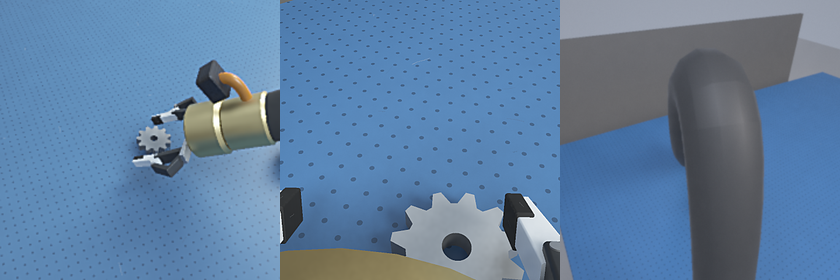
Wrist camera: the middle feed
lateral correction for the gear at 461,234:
right
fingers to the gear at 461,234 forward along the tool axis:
0.6 cm
